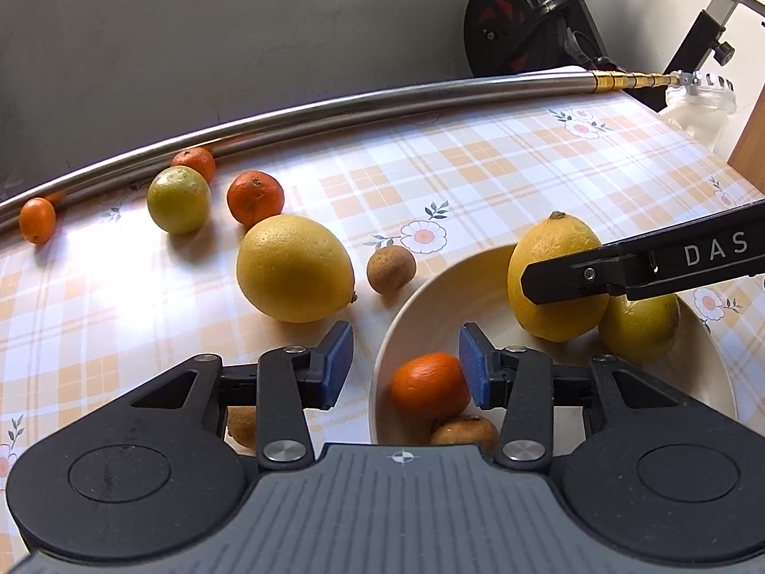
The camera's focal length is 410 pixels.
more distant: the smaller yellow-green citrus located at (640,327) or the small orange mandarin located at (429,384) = smaller yellow-green citrus
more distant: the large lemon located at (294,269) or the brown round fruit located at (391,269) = brown round fruit
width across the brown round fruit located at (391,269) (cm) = 2.9
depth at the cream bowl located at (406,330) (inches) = 7.5
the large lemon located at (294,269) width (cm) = 5.9
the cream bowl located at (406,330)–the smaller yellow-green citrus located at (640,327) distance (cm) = 12.1
